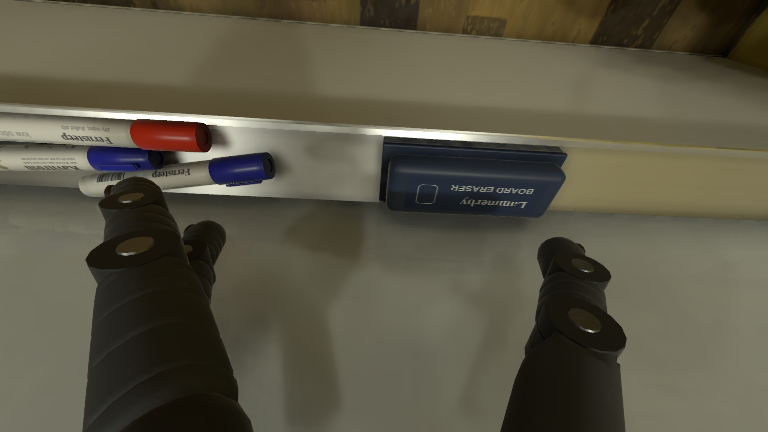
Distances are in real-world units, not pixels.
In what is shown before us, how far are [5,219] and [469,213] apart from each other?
1.026ft

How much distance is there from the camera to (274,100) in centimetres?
37.7

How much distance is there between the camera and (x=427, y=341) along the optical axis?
0.146 meters

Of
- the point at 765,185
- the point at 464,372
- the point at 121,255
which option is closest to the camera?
the point at 121,255

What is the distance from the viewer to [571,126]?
0.382 m

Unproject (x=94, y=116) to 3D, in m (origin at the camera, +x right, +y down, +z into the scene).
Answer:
(-0.181, -0.062, 0.173)

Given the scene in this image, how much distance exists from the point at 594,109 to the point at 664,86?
28.1 centimetres

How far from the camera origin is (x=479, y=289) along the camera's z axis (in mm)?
171

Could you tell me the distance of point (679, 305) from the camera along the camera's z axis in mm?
173

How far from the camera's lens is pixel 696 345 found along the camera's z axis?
154 mm

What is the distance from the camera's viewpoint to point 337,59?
539mm

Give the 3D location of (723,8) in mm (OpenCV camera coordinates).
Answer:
(927, -566, 757)

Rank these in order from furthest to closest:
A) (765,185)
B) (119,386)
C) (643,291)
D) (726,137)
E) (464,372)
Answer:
1. (726,137)
2. (765,185)
3. (643,291)
4. (464,372)
5. (119,386)

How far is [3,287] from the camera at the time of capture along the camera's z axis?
15.1 centimetres

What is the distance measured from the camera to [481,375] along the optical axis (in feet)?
0.445

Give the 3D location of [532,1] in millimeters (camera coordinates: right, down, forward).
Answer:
(398, -575, 744)

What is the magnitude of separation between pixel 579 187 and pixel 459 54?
544mm

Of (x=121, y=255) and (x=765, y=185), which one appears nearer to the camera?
(x=121, y=255)

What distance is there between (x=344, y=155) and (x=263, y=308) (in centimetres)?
11.0

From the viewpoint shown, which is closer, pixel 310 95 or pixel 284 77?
pixel 310 95

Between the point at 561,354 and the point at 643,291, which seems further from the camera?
the point at 643,291

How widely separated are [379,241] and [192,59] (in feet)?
1.708

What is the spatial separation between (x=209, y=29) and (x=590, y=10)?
3.231 feet
